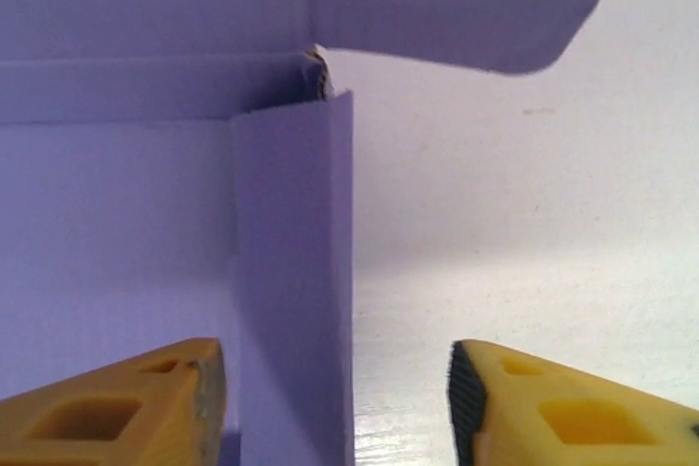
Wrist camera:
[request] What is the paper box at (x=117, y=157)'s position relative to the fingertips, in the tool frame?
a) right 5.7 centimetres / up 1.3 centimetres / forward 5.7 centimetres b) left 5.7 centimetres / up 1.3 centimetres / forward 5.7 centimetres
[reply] b)
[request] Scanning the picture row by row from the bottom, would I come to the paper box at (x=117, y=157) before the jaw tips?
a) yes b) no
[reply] b)
